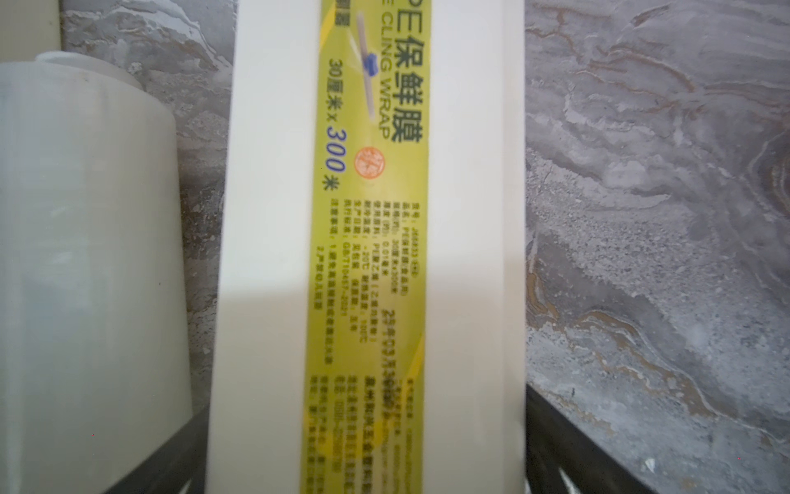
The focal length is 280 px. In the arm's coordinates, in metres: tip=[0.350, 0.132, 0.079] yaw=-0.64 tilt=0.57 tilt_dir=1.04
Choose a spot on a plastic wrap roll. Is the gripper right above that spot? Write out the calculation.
Plastic wrap roll: at (94, 350)
Going straight down, the gripper lands at: (380, 401)
Offset right in the image ~ -0.125 m
Offset up in the image ~ 0.008 m
Image right, in the arm's axes = (cos(yaw), sin(yaw)) = (cos(-0.64), sin(-0.64)) = (0.802, -0.597)
Image up, in the arm's axes = (-sin(yaw), cos(yaw)) = (0.597, 0.802)
Move = offset right * image right + offset up * image up = -0.125 * (0.802, -0.597) + 0.008 * (0.597, 0.802) = (-0.095, 0.081) m
New position = tip + move = (0.350, 0.132) + (-0.095, 0.081) = (0.255, 0.213) m
Distance to move = sqrt((-0.095)**2 + 0.081**2) = 0.125 m
Lined up (within 0.02 m)? 0.125 >= 0.02, so no
